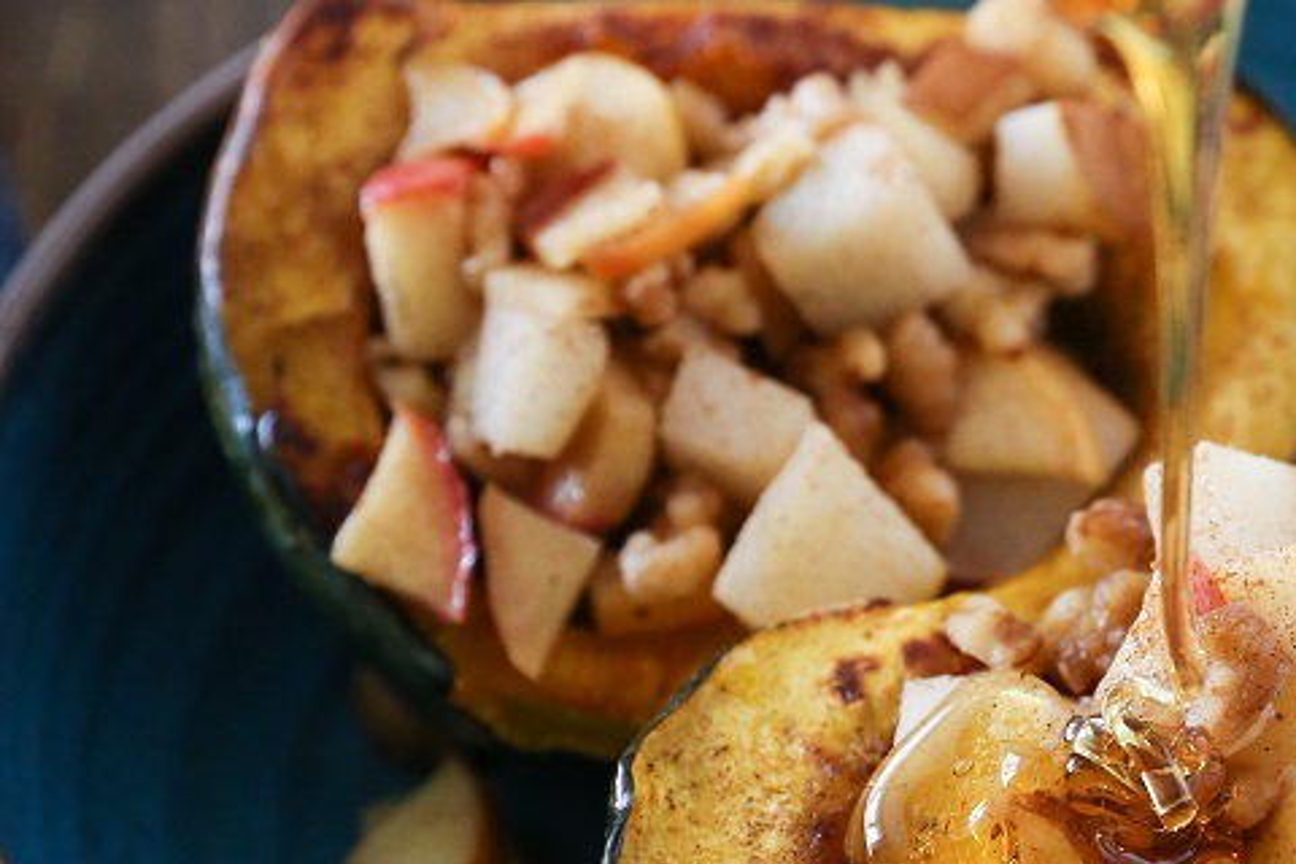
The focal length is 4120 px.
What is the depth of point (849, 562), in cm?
44.9
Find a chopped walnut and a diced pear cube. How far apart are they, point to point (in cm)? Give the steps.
Chopped walnut: pixel (1089, 627), depth ≈ 41.5 cm
Diced pear cube: pixel (824, 541), depth ≈ 44.8 cm
Gap in the image plane ≈ 3.1 cm
Depth gap = 44.8 - 41.5 = 3.3 cm
Total distance = √(gap in the image plane² + depth gap²) = √(3.1² + 3.3²) = 4.5 cm
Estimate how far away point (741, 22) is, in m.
0.481
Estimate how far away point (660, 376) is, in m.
0.458
